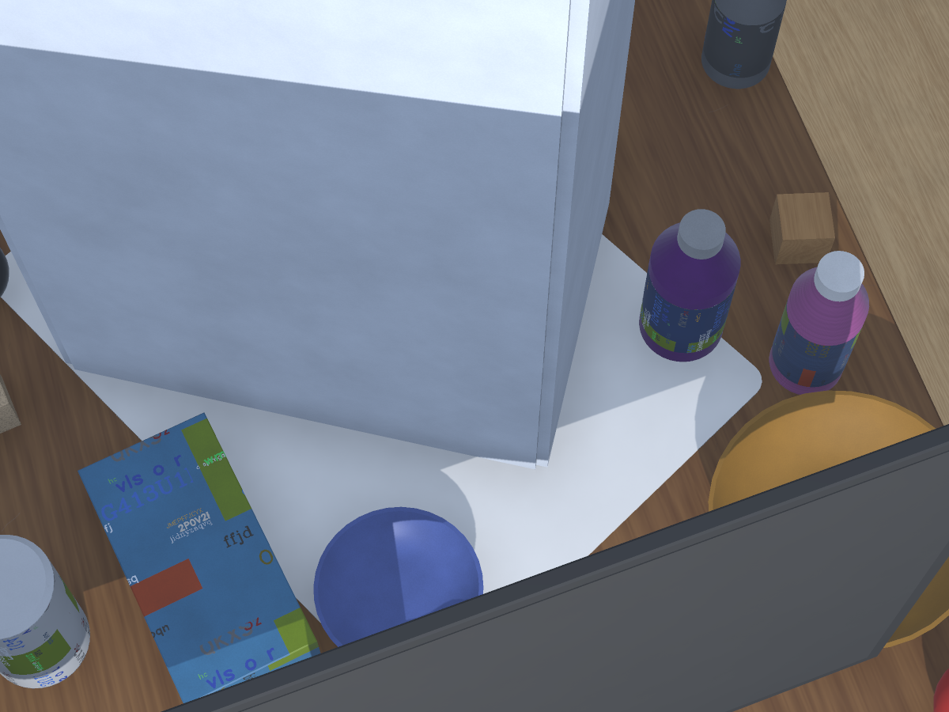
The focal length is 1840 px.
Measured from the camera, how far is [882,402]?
4.090 feet

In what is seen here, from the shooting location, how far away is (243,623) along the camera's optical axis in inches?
46.43

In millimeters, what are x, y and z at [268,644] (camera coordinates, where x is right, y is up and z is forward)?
(-131, -184, 1173)

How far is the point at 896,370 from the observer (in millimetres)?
1299

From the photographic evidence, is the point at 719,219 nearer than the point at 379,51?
No

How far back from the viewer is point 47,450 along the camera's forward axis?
4.184ft

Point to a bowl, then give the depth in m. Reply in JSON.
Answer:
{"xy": [392, 572], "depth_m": 1.231}

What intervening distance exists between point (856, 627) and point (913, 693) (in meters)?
0.245

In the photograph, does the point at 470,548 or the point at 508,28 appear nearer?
the point at 508,28

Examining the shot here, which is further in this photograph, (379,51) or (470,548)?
(470,548)

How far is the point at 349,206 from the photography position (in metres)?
0.985

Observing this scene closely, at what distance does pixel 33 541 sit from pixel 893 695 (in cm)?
58.2

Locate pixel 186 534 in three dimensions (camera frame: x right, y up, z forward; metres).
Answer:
(-0.189, -0.117, 1.205)

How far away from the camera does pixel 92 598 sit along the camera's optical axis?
123.0cm

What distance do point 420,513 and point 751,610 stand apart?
0.405 m

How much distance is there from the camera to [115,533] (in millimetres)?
1205

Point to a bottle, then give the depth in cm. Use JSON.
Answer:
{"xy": [820, 324], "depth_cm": 120.0}

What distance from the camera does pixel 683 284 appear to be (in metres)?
1.208

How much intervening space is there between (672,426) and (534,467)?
10.1 centimetres
